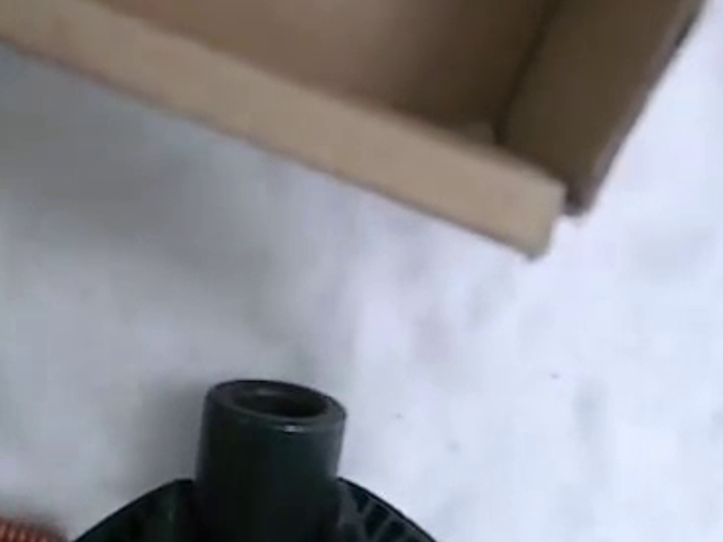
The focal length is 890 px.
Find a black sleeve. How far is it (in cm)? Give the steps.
Location: (268, 464)
Endpoints: (198, 515), (340, 539)
Size in the image = sqrt((340 - 198)**2 + (539 - 515)**2) = 144 px
Physical size ~ 1.9 cm
Depth = focal length * physical size / size in the image = 890 * 1.9 / 144 = 11.7 cm
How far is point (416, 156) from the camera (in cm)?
7.0
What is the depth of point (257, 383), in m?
0.12
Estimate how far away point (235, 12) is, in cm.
10.7
